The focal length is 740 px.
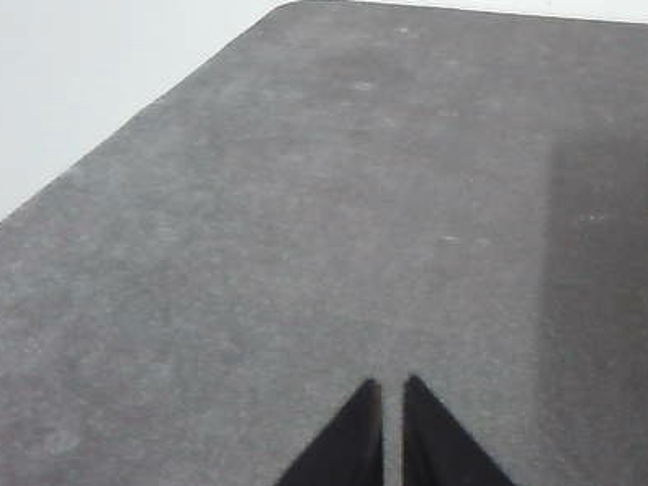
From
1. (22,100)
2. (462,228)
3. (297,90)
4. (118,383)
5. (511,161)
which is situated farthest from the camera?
(22,100)

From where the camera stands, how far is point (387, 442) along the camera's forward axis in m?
0.264

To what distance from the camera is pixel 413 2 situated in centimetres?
70.9

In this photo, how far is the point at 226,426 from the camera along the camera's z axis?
0.899 ft

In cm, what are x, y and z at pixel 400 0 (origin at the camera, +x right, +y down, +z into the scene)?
(7.4, -23.5, 71.2)

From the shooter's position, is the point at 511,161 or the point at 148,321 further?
the point at 511,161

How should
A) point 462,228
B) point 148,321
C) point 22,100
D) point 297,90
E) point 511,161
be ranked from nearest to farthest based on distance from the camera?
1. point 148,321
2. point 462,228
3. point 511,161
4. point 297,90
5. point 22,100

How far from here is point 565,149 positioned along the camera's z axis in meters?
0.455

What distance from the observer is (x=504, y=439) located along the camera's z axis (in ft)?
0.866

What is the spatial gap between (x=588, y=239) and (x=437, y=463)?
0.996 ft

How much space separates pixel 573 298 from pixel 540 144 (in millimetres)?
161

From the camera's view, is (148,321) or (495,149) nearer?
(148,321)

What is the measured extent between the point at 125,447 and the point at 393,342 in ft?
0.360

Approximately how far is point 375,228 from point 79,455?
180 mm

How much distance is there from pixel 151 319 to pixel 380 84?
0.307m

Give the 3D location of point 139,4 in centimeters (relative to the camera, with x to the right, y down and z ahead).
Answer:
(-19.0, -24.8, 78.9)

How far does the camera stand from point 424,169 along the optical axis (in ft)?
1.435

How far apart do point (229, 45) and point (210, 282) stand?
38.8 centimetres

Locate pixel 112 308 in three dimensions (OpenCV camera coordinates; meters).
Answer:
(-0.091, 0.028, 0.334)

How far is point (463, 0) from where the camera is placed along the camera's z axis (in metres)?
0.698

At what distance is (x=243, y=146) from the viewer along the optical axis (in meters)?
0.467

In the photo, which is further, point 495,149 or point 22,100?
point 22,100

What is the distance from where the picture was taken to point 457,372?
29.3cm
